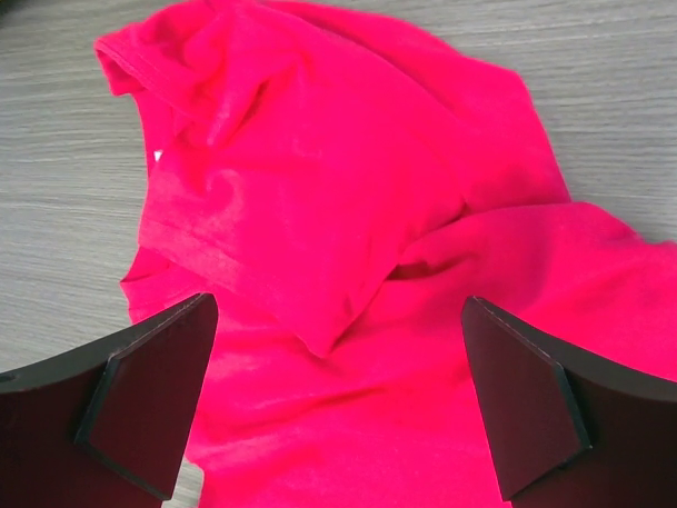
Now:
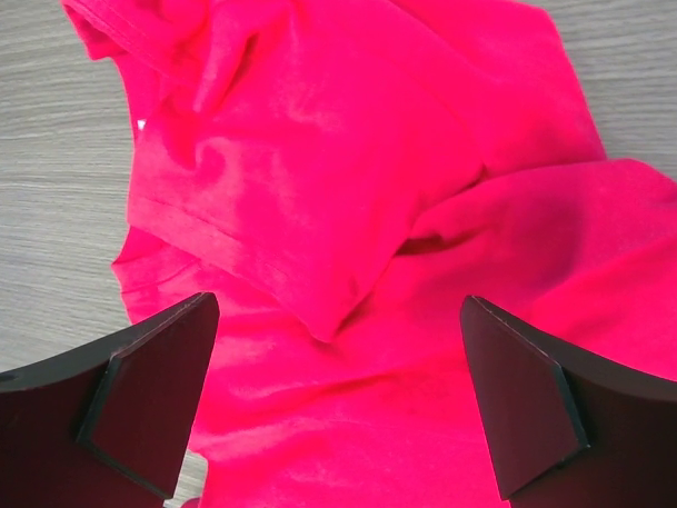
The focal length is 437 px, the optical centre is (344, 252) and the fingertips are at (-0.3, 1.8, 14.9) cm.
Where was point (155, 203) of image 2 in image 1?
[165, 227]
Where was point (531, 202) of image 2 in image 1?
[506, 236]
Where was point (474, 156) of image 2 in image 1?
[455, 193]
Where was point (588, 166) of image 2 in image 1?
[552, 206]
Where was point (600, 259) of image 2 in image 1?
[563, 286]
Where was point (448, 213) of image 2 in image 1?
[433, 244]
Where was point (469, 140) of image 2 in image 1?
[452, 180]
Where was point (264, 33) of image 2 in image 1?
[274, 81]
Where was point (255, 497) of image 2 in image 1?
[250, 504]
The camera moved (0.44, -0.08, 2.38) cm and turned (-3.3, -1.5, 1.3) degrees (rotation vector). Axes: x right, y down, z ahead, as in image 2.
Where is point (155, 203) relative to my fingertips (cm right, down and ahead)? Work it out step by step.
Same point in image 1: (165, 227)
Lens distortion: small
Without the rotation = (165, 227) rotated by (3.3, 1.5, -1.3) degrees = (177, 206)
Parallax in x = 177 - 155 = 22 px
Pixels from centre = 177 - 344 = -167 px
Depth = (focal length × move right - pixels from centre × move ahead) / parallax = (437 × 0.44 - (-167) × 2.38) / 22 = (192.28 - (-397.46)) / 22 = 589.74 / 22 = 26.8 cm
Right of the camera = (x - centre x) × depth / focal length = (155 - 344) × 26.8 / 437 = -11.6 cm
Down from the camera = (y - centre y) × depth / focal length = (203 - 252) × 26.8 / 437 = -3.0 cm
From the fingertips = (right, down, depth) - fingertips = (-11.6, -3.0, 26.8) - (-0.3, 1.8, 14.9) = (-11.3, -4.8, 11.9) cm
Between the fingers? no
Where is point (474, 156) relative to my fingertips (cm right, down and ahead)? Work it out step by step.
Same point in image 1: (455, 193)
Lens distortion: small
Without the rotation = (455, 193) rotated by (3.3, 1.5, -1.3) degrees = (467, 164)
Parallax in y = 164 - 156 = 8 px, too small to triangulate
Depth ≈ 17.8 cm
Right of the camera = (x - centre x) × depth / focal length = (474 - 344) × 17.8 / 437 = 5.3 cm
Down from the camera = (y - centre y) × depth / focal length = (156 - 252) × 17.8 / 437 = -3.9 cm
From the fingertips = (right, down, depth) - fingertips = (5.3, -3.9, 17.8) - (-0.3, 1.8, 14.9) = (5.6, -5.7, 2.9) cm
Between the fingers? no
